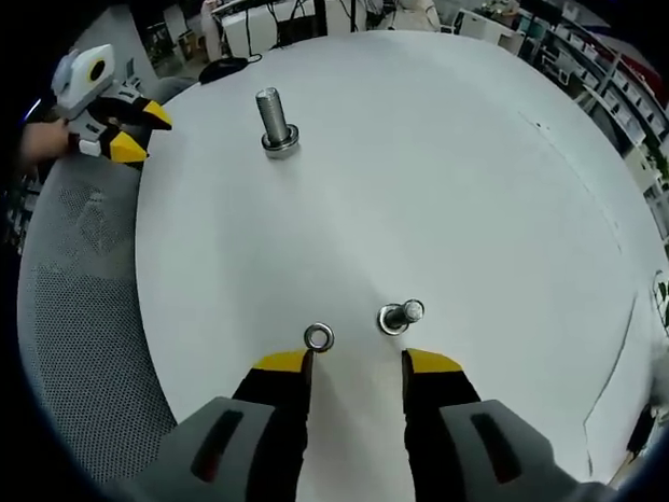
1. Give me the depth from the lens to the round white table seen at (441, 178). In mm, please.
Approximately 181 mm
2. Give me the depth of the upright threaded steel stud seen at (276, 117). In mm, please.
Approximately 163 mm
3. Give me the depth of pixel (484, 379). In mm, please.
Approximately 117 mm
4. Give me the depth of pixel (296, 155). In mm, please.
Approximately 201 mm
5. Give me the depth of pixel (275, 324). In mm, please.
Approximately 146 mm
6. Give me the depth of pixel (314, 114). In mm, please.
Approximately 226 mm
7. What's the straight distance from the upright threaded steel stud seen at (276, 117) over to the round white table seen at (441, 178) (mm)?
Approximately 153 mm
